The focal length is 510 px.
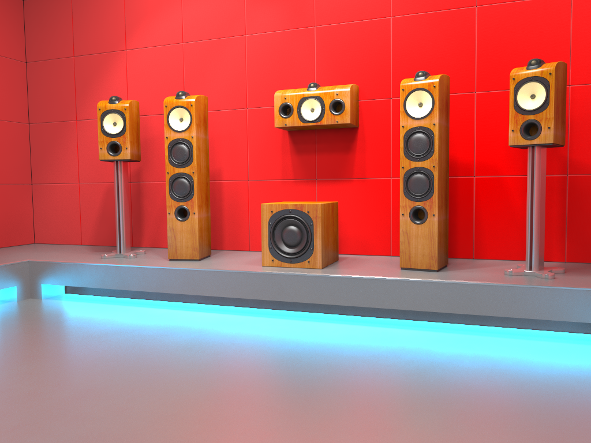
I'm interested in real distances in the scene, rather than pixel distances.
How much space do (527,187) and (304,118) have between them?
4.44 ft

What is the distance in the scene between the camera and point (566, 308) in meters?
2.24

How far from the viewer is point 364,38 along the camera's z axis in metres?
3.25

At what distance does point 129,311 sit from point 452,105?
2265 millimetres

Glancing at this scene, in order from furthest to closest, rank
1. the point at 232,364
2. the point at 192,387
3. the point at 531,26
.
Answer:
the point at 531,26, the point at 232,364, the point at 192,387

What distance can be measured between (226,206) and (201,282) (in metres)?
0.92

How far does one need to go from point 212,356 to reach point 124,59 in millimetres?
2678

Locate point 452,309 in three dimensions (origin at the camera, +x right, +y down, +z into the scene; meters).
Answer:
(0.74, 0.41, 2.41)

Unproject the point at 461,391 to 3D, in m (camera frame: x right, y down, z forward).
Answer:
(0.56, 0.58, 1.74)

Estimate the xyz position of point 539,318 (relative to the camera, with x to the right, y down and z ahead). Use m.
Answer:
(1.09, 0.43, 2.28)

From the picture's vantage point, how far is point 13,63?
4105mm

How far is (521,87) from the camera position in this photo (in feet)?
8.12

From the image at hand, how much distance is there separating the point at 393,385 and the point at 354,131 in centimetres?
190

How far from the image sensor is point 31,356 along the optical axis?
7.10 feet

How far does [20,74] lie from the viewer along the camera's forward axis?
13.7ft

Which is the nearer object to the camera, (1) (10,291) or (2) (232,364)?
(2) (232,364)

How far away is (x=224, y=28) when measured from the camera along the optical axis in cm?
358

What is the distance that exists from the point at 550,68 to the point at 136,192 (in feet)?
9.52

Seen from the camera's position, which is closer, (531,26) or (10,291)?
(531,26)

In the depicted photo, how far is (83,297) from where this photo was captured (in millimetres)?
3338

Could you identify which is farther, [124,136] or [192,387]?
[124,136]

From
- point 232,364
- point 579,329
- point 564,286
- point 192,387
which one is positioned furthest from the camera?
point 579,329

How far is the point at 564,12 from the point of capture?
9.37 feet
